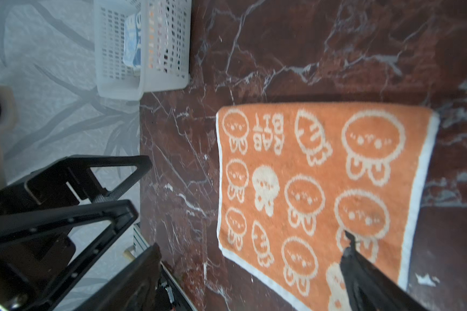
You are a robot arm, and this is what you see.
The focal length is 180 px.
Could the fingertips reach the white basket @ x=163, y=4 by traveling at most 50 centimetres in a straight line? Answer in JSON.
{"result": true}

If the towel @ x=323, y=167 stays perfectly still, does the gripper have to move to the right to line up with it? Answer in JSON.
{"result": true}

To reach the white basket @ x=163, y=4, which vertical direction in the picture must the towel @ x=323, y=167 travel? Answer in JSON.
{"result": "up"}

